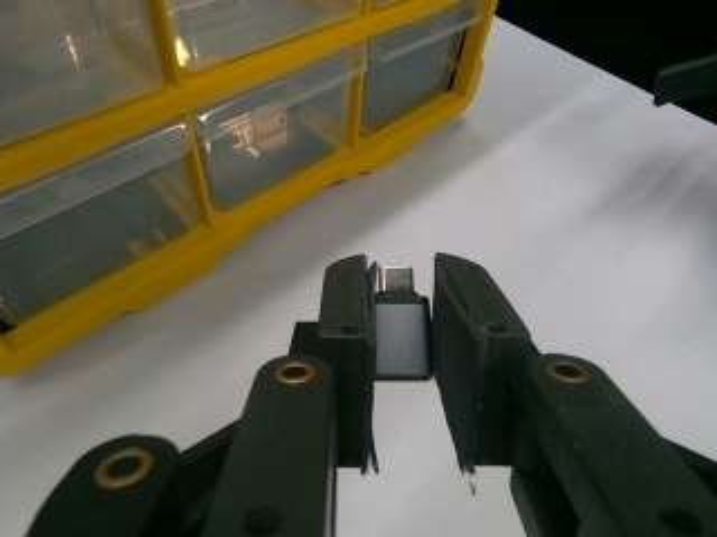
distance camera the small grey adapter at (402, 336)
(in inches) 3.6 in
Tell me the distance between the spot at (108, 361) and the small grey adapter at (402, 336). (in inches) 8.9 in
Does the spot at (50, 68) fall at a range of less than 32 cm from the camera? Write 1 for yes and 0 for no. 1
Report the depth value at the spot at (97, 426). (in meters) 0.239 m
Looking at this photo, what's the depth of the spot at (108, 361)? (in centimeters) 26.1 cm
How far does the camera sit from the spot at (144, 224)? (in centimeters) 26.2 cm
